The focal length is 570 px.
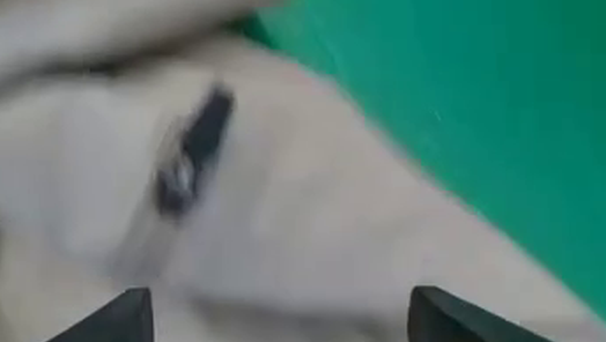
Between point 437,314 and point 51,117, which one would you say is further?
point 51,117

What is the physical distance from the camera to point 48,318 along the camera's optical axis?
7.17 inches

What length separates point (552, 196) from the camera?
0.233 metres

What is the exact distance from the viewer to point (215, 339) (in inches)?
7.78

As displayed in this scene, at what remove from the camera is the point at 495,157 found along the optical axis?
9.22 inches

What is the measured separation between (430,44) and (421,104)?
0.026 m

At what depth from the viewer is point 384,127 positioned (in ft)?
0.759

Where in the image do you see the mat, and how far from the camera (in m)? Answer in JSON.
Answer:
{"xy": [541, 89], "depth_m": 0.245}

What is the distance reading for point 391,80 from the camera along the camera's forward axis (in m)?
0.238

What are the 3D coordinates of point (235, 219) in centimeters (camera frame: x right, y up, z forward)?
(-2.3, -1.7, 19.2)

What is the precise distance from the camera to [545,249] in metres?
0.226

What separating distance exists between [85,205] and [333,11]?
128 millimetres

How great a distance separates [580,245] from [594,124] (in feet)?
0.162

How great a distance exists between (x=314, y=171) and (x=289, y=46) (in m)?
0.059

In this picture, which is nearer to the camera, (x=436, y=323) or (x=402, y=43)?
(x=436, y=323)

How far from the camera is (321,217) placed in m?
0.201

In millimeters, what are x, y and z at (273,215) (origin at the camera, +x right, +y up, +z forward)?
(-10, -16, 197)
